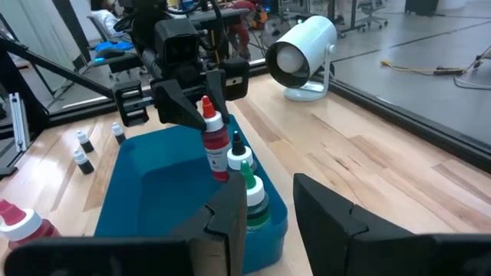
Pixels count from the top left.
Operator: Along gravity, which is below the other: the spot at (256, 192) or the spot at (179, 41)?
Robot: spot at (256, 192)
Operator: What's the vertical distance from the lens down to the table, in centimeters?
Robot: 25.8
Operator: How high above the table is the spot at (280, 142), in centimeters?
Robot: 0.0
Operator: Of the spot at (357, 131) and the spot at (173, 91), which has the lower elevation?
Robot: spot at (357, 131)
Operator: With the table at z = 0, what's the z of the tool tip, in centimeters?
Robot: 18.2
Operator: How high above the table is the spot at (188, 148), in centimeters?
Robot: 2.3
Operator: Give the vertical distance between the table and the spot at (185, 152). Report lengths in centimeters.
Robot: 1.7
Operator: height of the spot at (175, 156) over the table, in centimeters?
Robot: 1.5
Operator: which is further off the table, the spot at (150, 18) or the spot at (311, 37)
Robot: spot at (150, 18)
